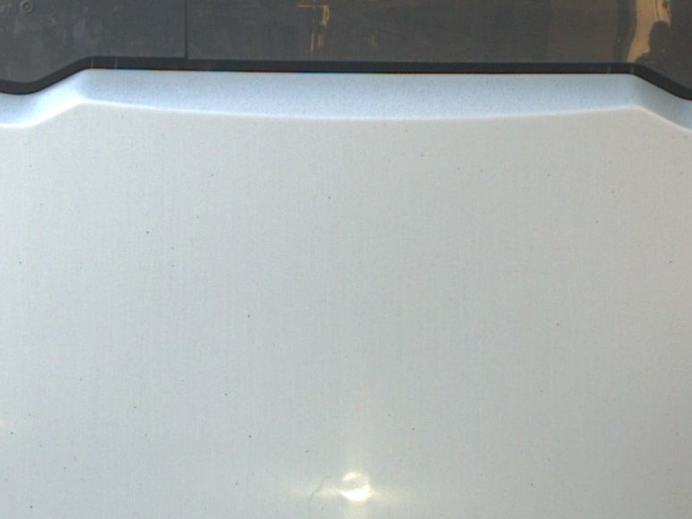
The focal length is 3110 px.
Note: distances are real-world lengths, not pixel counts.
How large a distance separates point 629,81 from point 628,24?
11cm

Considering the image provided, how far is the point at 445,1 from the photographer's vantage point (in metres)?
6.09

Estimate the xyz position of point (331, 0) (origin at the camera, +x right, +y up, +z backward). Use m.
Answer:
(-0.03, 0.50, -6.07)

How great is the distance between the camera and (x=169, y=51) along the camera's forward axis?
6.09 m

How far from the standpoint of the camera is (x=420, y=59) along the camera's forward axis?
616 cm

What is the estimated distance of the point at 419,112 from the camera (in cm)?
606

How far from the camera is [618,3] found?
6110mm

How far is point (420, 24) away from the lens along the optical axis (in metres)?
6.08

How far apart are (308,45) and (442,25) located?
0.26 metres

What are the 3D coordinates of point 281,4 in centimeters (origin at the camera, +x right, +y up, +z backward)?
(-13, 50, -610)

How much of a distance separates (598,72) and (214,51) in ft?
2.46

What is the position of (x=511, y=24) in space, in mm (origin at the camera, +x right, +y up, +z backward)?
(322, 456, -6083)

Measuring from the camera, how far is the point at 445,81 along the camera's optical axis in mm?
6132

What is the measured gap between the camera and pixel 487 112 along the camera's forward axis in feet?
19.8

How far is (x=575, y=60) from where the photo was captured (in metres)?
6.10
